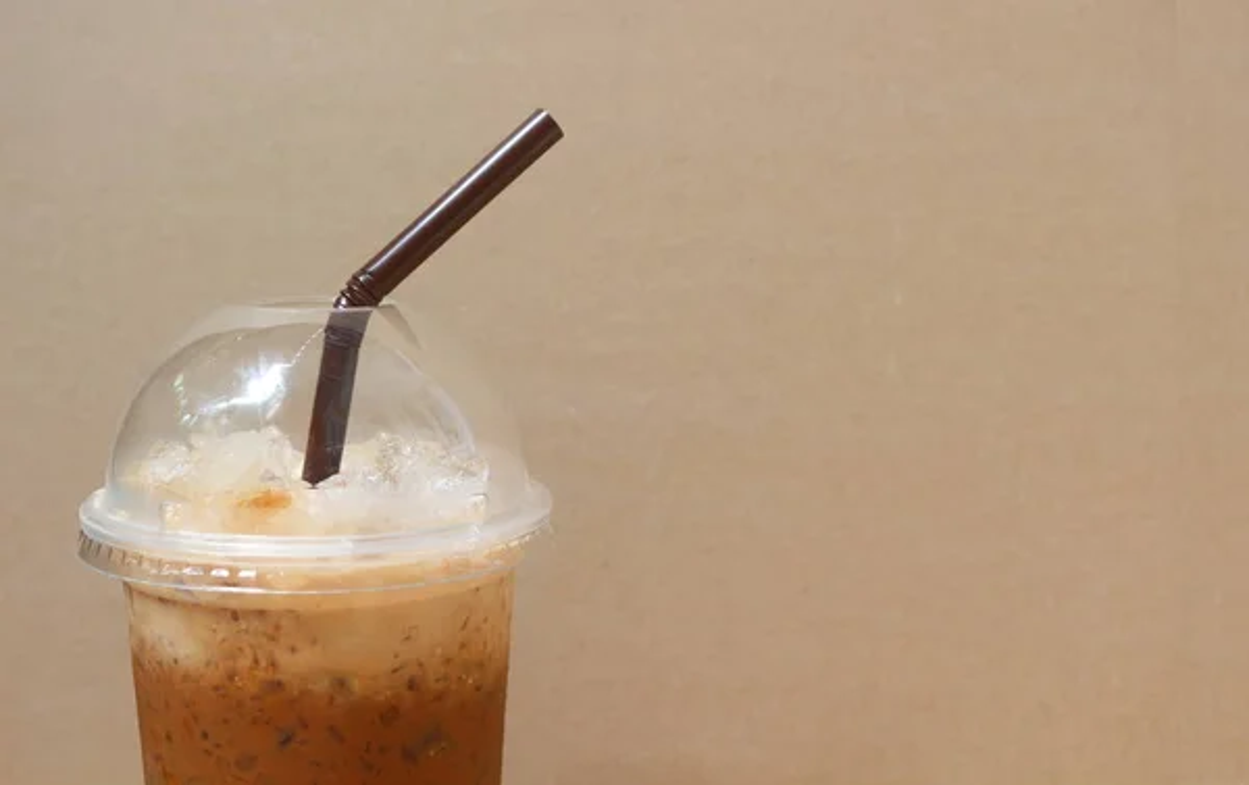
Q: From this vantage point, how far off is the domed plastic lid (cm)?
A: 40.8
Q: how far away is the cup lip rim from the camera in this shot
(Unit: cm)
A: 38.6
Q: Report the depth value at the brown drinking straw. (Unit: cm)
A: 41.8
